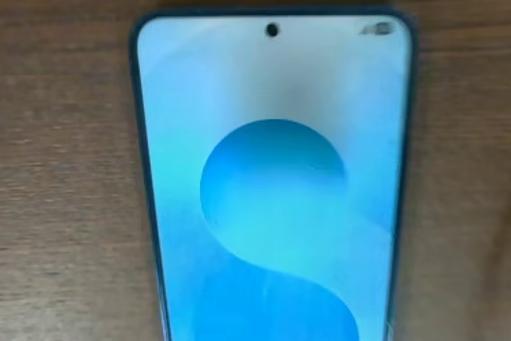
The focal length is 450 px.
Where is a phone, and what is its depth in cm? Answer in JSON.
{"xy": [274, 88], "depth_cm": 12.1}
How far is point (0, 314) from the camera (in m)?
0.155
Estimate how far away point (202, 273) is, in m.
0.142
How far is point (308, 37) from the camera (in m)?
0.116
